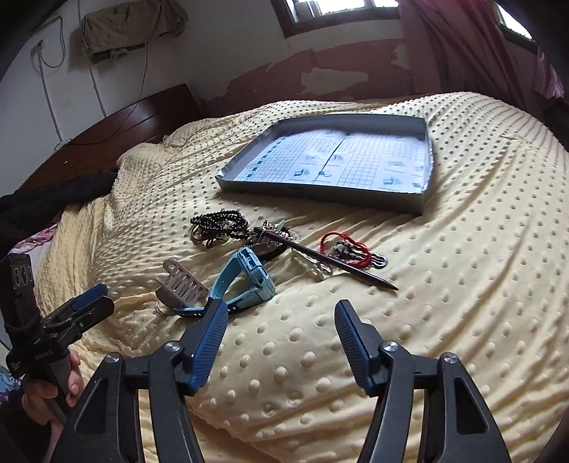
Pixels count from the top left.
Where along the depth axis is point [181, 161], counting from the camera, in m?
Roughly 0.566 metres.
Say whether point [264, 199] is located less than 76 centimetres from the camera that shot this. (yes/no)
Yes.
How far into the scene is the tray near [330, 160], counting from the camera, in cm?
About 34.4 centimetres from the camera.
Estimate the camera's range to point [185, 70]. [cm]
About 115.0 centimetres.
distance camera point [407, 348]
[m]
Depth: 0.123 metres.
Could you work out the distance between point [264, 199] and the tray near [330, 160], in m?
~0.134 metres
